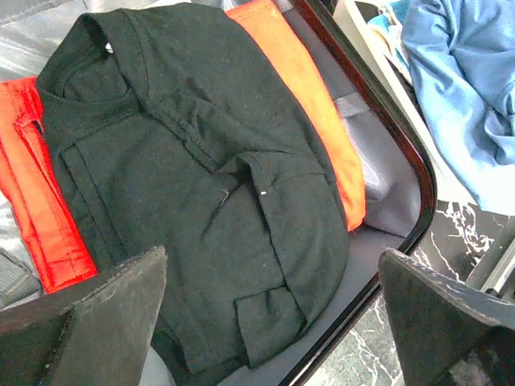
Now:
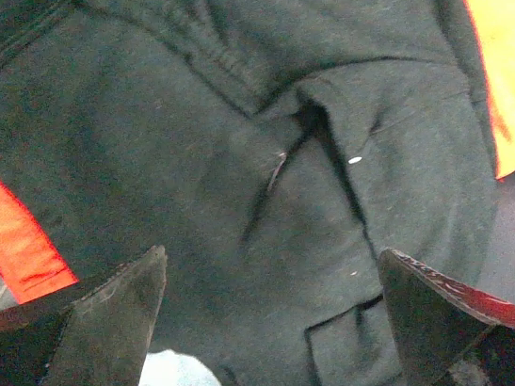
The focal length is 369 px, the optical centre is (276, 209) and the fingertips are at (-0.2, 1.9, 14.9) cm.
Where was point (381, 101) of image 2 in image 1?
[277, 168]
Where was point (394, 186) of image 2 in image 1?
[285, 213]
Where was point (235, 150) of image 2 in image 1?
[202, 188]
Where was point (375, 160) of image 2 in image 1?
[274, 197]
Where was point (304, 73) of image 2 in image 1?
[240, 152]
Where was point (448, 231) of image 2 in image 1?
[317, 245]
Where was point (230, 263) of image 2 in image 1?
[192, 250]
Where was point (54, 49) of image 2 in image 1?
[121, 129]
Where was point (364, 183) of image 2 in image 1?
[269, 208]
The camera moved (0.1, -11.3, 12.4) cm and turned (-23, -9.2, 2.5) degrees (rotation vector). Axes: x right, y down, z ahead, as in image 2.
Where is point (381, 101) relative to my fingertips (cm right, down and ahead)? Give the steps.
In image 1: (277, 168)
Lens distortion: small
Without the rotation = (277, 168) rotated by (23, 9.2, -2.5) degrees = (336, -2)
Shift in y = -2 - 101 = -103 px
Pixels from centre = -2 - 209 = -211 px
Depth = (focal length · move down - pixels from centre · move ahead) / shift = (369 · (-11.3) - (-211) · 12.4) / (-103) = (-4169.7 - (-2616.4)) / (-103) = -1553.3 / (-103) = 15.1 cm
Right of the camera = (x - centre x) · depth / focal length = (381 - 276) · 15.1 / 369 = 4.3 cm
Down from the camera = (y - centre y) · depth / focal length = (101 - 209) · 15.1 / 369 = -4.4 cm
From the fingertips = (right, down, depth) - fingertips = (4.3, -4.4, 15.1) - (-0.2, 1.9, 14.9) = (4.5, -6.3, 0.2) cm
If I closed now, would that point be between the fingertips? no
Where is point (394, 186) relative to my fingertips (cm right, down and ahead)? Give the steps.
In image 1: (285, 213)
Lens distortion: small
Without the rotation = (285, 213) rotated by (23, 9.2, -2.5) degrees = (346, 54)
Shift in y = 54 - 186 = -132 px
Pixels from centre = 54 - 209 = -155 px
Depth = (focal length · move down - pixels from centre · move ahead) / shift = (369 · (-11.3) - (-155) · 12.4) / (-132) = (-4169.7 - (-1922)) / (-132) = -2247.7 / (-132) = 17.0 cm
Right of the camera = (x - centre x) · depth / focal length = (394 - 276) · 17.0 / 369 = 5.4 cm
Down from the camera = (y - centre y) · depth / focal length = (186 - 209) · 17.0 / 369 = -1.1 cm
From the fingertips = (right, down, depth) - fingertips = (5.4, -1.1, 17.0) - (-0.2, 1.9, 14.9) = (5.6, -3.0, 2.1) cm
If I closed now, would that point be between the fingertips? no
